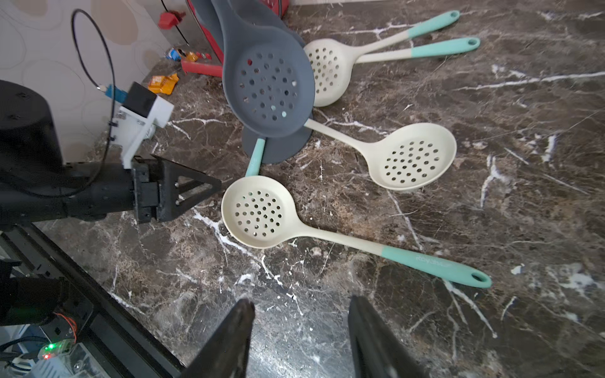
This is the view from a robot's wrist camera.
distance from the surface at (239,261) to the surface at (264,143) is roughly 7.5 inches
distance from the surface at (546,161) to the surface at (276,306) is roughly 14.6 inches
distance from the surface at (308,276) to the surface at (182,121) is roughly 16.6 inches
